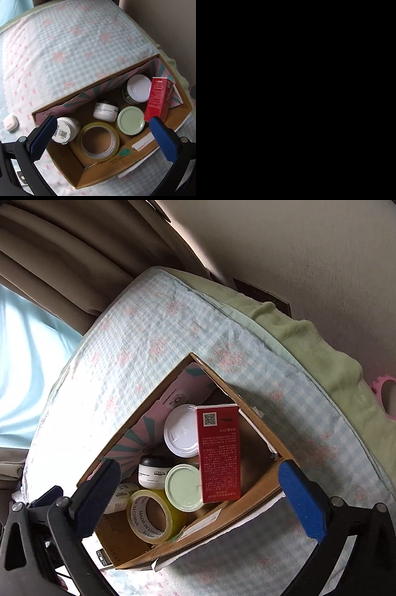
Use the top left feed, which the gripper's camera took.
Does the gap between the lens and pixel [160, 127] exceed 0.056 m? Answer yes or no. yes
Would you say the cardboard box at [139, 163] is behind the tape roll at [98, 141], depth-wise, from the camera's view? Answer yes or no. no
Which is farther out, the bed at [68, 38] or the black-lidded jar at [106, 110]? the bed
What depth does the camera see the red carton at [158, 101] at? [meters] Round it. about 0.21 m
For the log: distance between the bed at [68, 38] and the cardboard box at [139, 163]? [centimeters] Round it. about 40 cm
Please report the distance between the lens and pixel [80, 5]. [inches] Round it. about 15 in
